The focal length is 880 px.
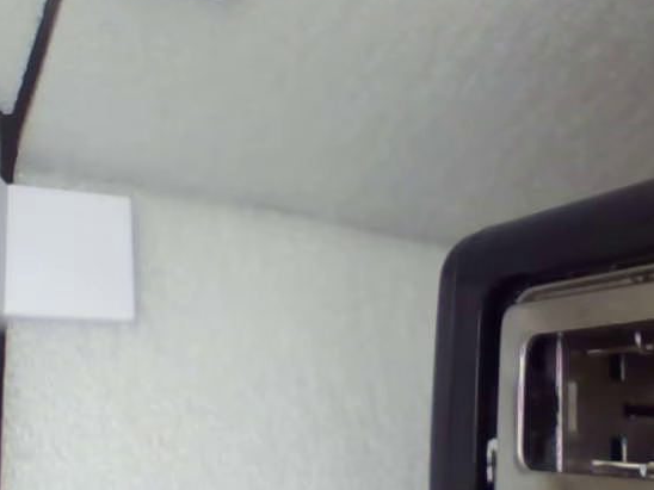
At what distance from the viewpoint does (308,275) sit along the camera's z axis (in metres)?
0.549

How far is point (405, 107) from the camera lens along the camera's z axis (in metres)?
0.494

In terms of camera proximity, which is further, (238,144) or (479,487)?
(238,144)

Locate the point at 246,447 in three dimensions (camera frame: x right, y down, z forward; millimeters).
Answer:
(-44, 109, 478)

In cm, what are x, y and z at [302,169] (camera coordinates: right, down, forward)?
(-1.4, -4.4, 53.1)

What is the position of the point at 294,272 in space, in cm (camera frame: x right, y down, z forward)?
(-2.0, 1.6, 54.6)

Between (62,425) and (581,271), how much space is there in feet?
0.857

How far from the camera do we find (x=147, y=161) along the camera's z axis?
0.512 metres

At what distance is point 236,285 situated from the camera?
52.6 centimetres

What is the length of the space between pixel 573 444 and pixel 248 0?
0.247 metres

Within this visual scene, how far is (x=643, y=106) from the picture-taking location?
514 mm

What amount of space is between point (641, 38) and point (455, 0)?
10.8 centimetres

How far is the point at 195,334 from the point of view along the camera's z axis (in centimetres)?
49.9

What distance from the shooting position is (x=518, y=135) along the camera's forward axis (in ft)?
1.723

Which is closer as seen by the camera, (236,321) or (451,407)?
(451,407)

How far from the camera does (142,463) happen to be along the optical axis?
45.3cm

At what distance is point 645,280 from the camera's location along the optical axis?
1.095ft

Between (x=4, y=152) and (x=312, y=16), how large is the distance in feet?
0.603

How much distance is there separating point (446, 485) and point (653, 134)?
0.879 ft

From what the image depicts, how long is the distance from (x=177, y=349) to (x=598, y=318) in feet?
0.788

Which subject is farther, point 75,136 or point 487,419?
point 75,136
